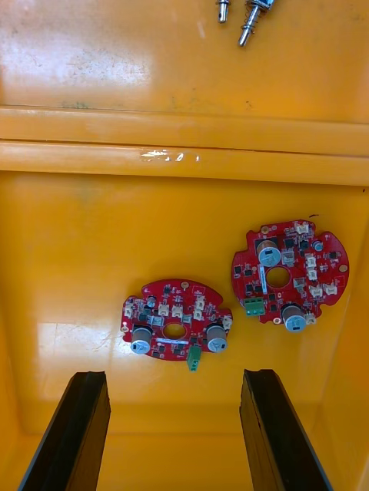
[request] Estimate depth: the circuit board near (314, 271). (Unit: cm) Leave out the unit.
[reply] 23.1
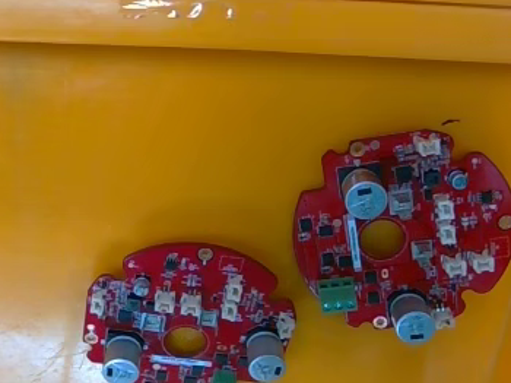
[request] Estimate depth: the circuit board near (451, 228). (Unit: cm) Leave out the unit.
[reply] 23.2
